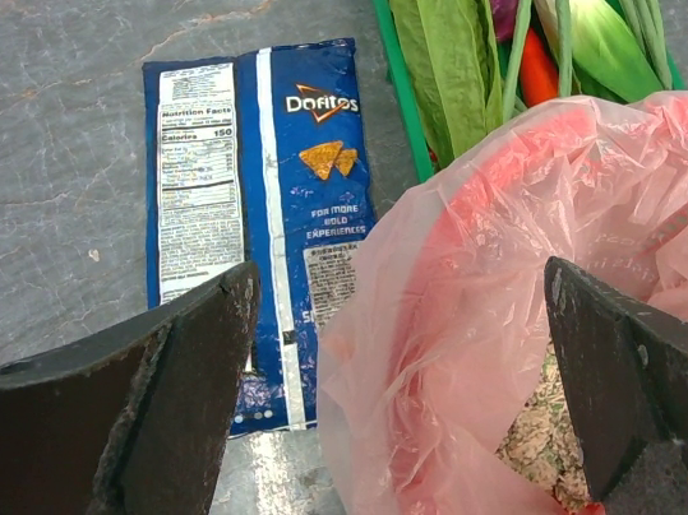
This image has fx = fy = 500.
- Is a rightward sweep from the image centre the one that risks meeting the pink bag seen at (672, 195)?
1. yes
2. no
- 1
- In a sideways sweep starting at the far left edge of the camera view, does the gripper line up with the blue crisp packet seen at (261, 171) before or after its current spot?
1. before
2. after
- 1
